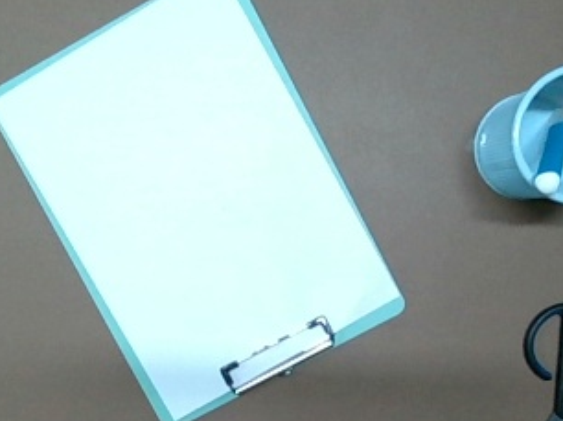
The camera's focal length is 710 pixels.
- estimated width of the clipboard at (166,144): 22.1 cm.
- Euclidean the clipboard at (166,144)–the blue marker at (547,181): 28.4 cm.
